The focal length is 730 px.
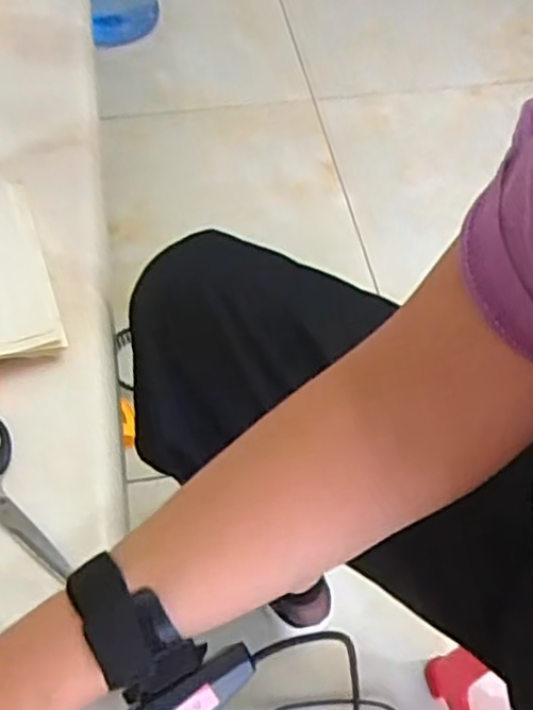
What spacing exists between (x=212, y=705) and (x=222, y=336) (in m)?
0.258

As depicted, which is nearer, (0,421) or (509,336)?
(509,336)

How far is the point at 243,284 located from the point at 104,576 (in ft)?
0.807

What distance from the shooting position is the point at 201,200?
1277 millimetres

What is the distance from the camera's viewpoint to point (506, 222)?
0.263 metres

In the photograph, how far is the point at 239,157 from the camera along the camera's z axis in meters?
1.344

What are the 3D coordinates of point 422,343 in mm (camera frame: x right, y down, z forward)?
(67, -4, 313)

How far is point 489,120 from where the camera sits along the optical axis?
1.327 metres

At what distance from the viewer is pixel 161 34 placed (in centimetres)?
146.5

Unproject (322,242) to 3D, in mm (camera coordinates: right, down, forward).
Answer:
(93, -178, 1207)

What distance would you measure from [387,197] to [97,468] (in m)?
0.906

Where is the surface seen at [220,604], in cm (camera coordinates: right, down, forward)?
(-2.1, 11.5, 33.0)

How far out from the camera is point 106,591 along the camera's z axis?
32.2 centimetres

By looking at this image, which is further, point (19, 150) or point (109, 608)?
point (19, 150)

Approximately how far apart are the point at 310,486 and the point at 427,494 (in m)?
0.055

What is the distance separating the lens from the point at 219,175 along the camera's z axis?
52.25 inches

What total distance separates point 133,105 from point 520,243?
48.78 inches

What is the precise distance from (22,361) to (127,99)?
3.306ft

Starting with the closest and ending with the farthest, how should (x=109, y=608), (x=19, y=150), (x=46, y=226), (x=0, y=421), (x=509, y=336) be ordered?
(x=509, y=336) < (x=109, y=608) < (x=0, y=421) < (x=46, y=226) < (x=19, y=150)

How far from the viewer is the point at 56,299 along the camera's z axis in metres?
0.513

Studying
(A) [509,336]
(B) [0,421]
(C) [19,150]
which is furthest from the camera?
(C) [19,150]

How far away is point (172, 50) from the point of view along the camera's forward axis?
1.439 m

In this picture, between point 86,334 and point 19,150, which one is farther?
point 19,150
